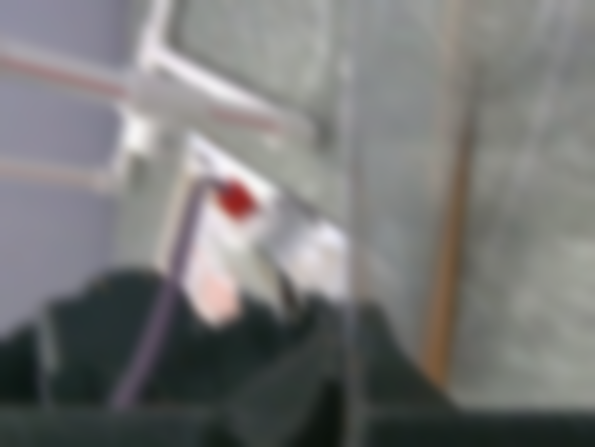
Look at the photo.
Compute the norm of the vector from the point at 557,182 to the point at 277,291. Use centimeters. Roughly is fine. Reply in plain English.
Looks like 19 centimeters.

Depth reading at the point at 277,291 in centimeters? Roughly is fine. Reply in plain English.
Looks like 36 centimeters.

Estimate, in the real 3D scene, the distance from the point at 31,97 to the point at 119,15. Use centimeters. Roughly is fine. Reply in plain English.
Straight line: 20 centimeters.

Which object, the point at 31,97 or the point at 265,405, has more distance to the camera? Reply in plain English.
It's the point at 31,97.

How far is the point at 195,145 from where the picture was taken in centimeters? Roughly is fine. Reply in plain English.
The depth is 73 centimeters.

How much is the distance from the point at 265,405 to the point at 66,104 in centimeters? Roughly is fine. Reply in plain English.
It's about 92 centimeters.

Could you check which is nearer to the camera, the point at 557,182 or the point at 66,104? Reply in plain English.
The point at 557,182 sits closer.

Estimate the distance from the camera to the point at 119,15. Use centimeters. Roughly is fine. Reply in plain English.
That's 97 centimeters.

